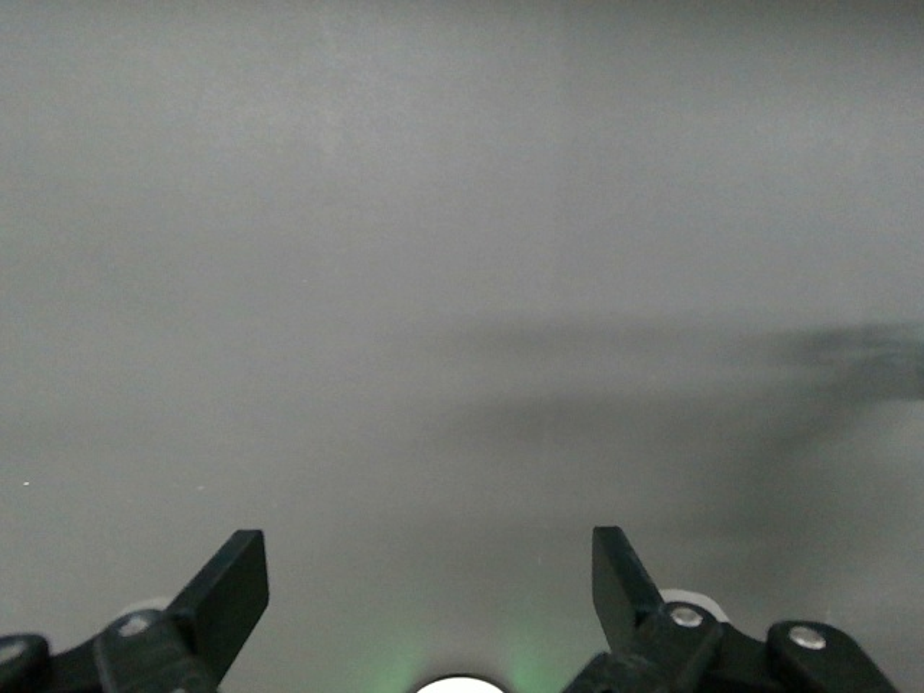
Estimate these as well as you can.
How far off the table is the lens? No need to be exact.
It's 22 in up.
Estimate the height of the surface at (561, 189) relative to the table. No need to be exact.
Its height is 0 in.
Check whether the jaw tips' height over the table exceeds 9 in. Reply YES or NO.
YES
